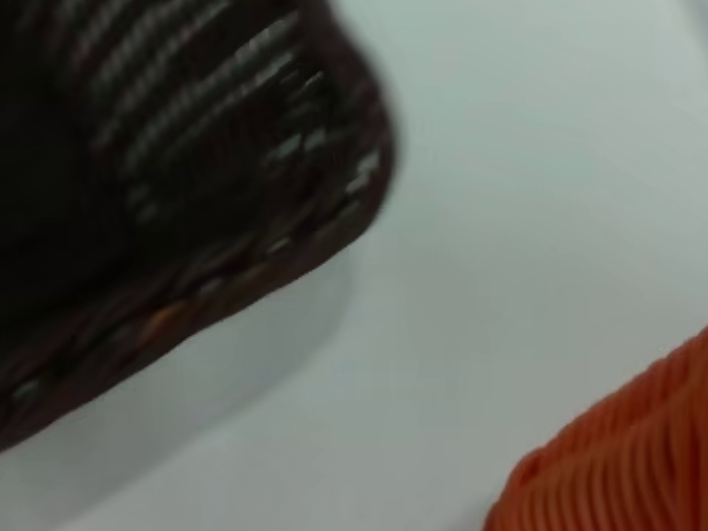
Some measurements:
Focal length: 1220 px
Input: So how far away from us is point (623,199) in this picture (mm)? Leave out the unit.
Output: 485
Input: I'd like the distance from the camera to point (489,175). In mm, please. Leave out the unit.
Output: 456
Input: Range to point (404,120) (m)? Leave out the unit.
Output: 0.44
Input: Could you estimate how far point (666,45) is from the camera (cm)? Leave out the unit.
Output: 53
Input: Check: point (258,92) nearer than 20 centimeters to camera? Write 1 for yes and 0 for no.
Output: 0
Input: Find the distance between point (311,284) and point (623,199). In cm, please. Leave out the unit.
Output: 15
